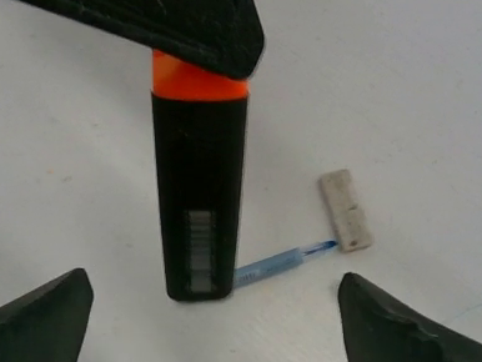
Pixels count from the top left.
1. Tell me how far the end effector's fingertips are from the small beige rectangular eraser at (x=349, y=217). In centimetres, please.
~18.9 centimetres
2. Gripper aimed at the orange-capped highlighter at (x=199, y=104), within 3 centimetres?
no
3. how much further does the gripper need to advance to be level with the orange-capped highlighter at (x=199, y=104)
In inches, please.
~1.0 inches
